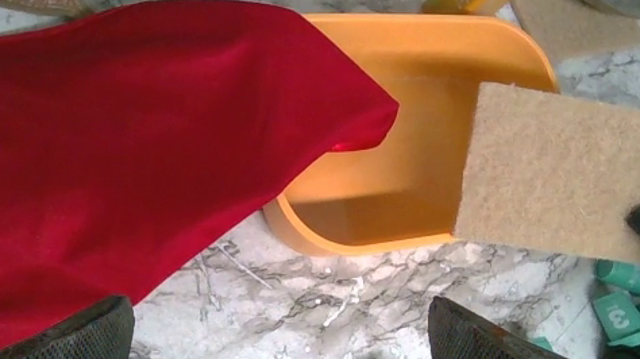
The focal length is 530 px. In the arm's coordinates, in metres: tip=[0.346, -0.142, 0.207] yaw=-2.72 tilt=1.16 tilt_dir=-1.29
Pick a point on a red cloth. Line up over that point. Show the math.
Red cloth: at (42, 173)
Where the gripper would land: (174, 349)
Gap right in the image ≈ -0.086 m
Gap up in the image ≈ 0.098 m
Image right, in the arm's axes = (cos(yaw), sin(yaw)) = (cos(-2.72), sin(-2.72)) = (-0.912, -0.409)
Image up, in the arm's axes = (-sin(yaw), cos(yaw)) = (0.409, -0.912)
Move = gap right × image right + gap up × image up = -0.086 × (-0.912, -0.409) + 0.098 × (0.409, -0.912) = (0.119, -0.054) m
Target = tip + move = (0.346, -0.142) + (0.119, -0.054) = (0.465, -0.196) m
Distance to move = √(0.119² + (-0.054)²) = 0.131 m
Lined up before the move (within 0.02 m)? 0.131 ≥ 0.02, so no
